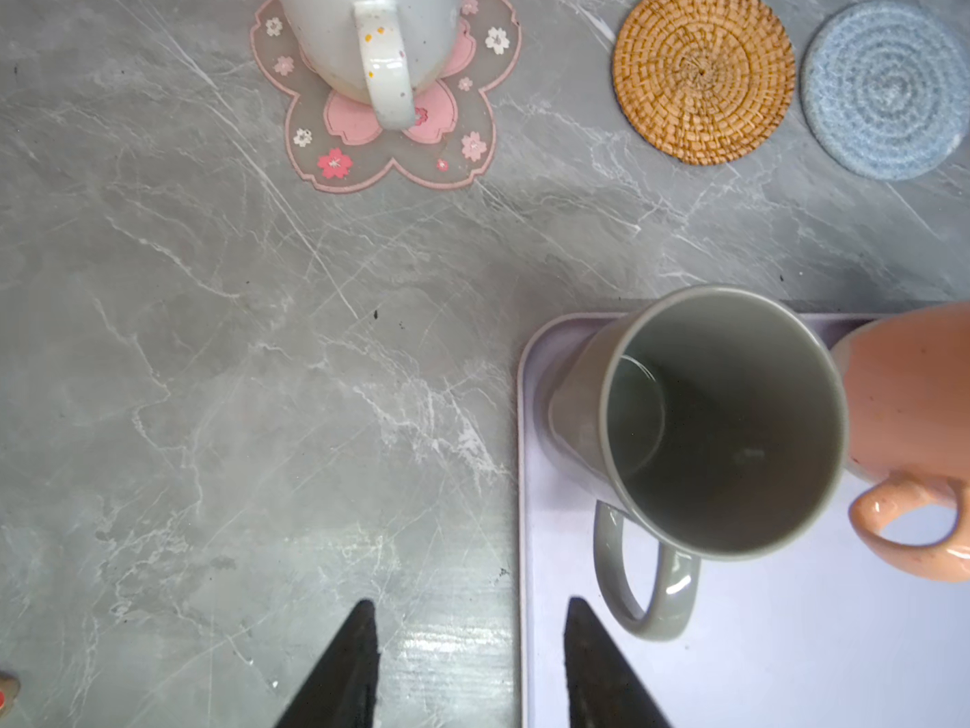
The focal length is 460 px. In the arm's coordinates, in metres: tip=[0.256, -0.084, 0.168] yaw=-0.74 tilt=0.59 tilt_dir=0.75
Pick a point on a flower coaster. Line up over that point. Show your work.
Flower coaster: pixel (343, 160)
Going straight down, the gripper lands at: (451, 500)
Error right in the picture ≈ -0.061 m
Error up in the picture ≈ 0.178 m
Picture right, in the arm's axes = (cos(yaw), sin(yaw)) = (cos(-0.74), sin(-0.74)) = (0.738, -0.674)
Picture up, in the arm's axes = (-sin(yaw), cos(yaw)) = (0.674, 0.738)
Move = error right × picture right + error up × picture up = -0.061 × (0.738, -0.674) + 0.178 × (0.674, 0.738) = (0.075, 0.172) m
Target = tip + move = (0.256, -0.084) + (0.075, 0.172) = (0.331, 0.088) m
Length of the move = √(0.075² + 0.172²) = 0.188 m
Already lined up (within 0.02 m)? 0.188 ≥ 0.02, so no
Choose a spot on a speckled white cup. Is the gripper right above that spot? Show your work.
Speckled white cup: pixel (364, 18)
Going straight down, the gripper lands at: (451, 500)
Error right in the picture ≈ -0.036 m
Error up in the picture ≈ 0.186 m
Picture right, in the arm's axes = (cos(yaw), sin(yaw)) = (cos(-0.74), sin(-0.74)) = (0.738, -0.674)
Picture up, in the arm's axes = (-sin(yaw), cos(yaw)) = (0.674, 0.738)
Move = error right × picture right + error up × picture up = -0.036 × (0.738, -0.674) + 0.186 × (0.674, 0.738) = (0.099, 0.162) m
Target = tip + move = (0.256, -0.084) + (0.099, 0.162) = (0.355, 0.078) m
Length of the move = √(0.099² + 0.162²) = 0.190 m
Lined up (within 0.02 m)? 0.190 ≥ 0.02, so no
